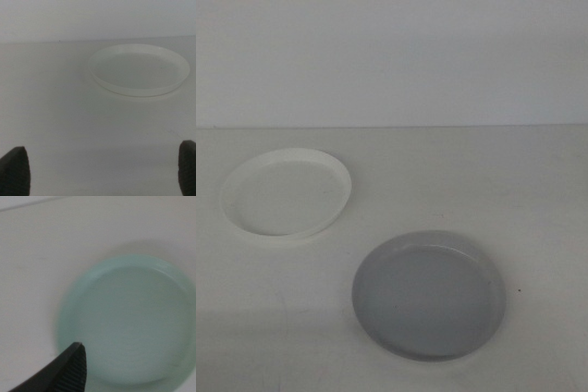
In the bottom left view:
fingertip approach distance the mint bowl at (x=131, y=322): 0.185 m
